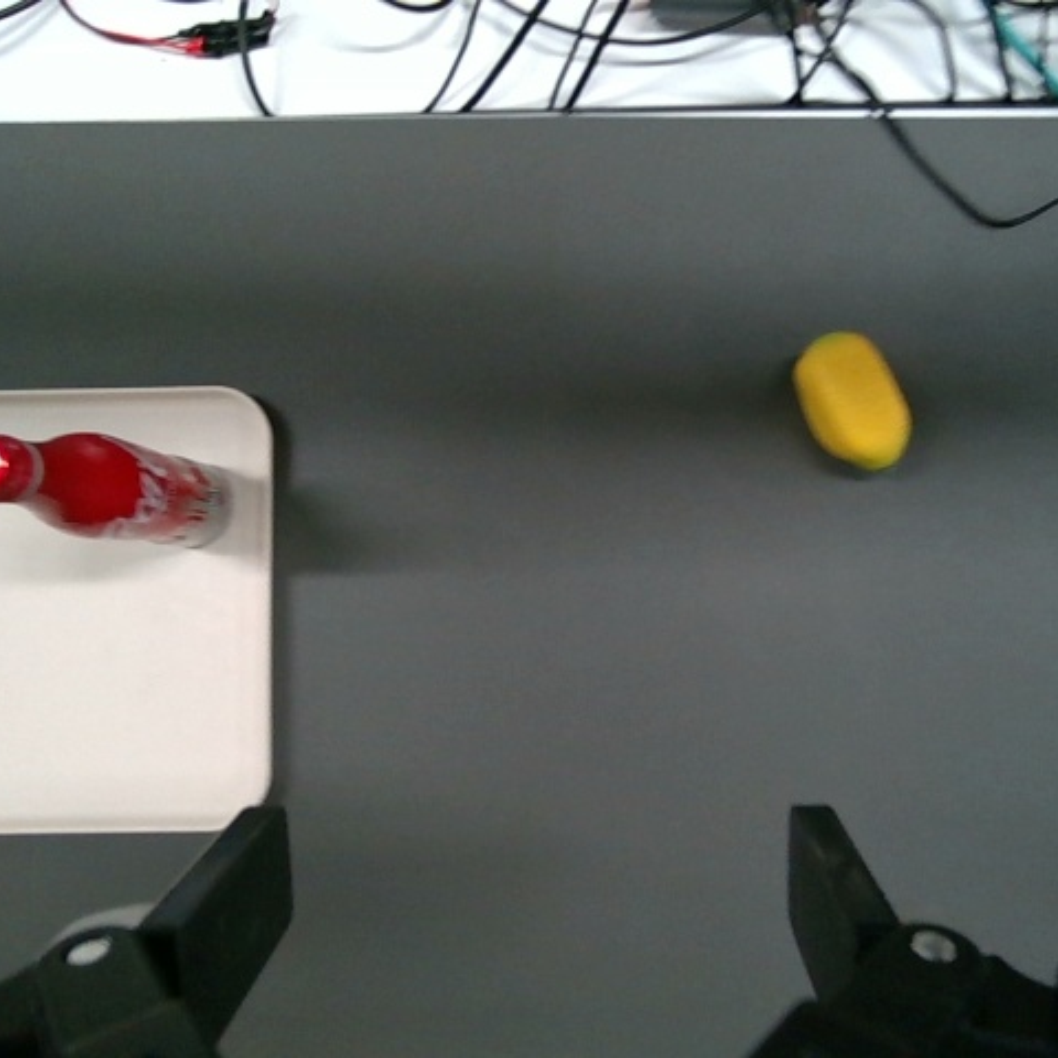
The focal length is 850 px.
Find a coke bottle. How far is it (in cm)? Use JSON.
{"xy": [104, 486], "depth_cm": 39.8}
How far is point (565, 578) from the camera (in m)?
0.524
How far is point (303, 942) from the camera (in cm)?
50.8
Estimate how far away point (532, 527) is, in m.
0.526
